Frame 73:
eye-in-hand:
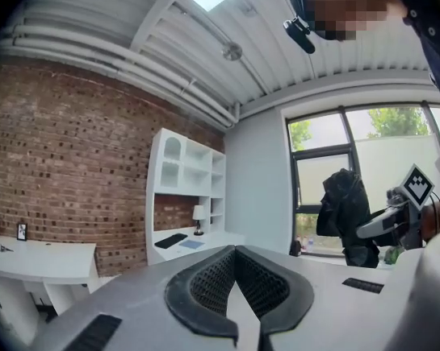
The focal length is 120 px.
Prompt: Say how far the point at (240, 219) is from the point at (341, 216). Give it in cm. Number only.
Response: 174.4

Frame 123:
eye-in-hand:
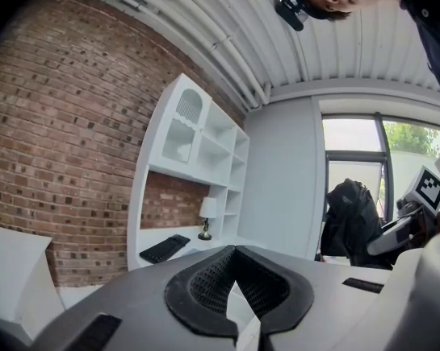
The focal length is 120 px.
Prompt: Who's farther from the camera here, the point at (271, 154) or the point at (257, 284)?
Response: point at (271, 154)

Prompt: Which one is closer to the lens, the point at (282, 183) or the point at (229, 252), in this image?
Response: point at (229, 252)

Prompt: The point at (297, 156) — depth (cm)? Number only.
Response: 129.3

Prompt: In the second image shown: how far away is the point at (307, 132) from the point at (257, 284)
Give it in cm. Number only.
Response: 171.9

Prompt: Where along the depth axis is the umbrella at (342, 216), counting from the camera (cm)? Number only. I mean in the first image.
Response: 16.8

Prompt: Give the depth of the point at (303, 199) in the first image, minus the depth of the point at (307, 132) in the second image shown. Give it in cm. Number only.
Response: 29.8

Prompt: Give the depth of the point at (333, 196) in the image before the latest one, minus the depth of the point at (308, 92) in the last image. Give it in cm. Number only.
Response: -109.1

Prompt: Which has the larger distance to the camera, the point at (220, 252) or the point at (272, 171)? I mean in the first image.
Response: point at (272, 171)

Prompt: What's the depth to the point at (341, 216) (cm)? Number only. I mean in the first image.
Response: 17.0

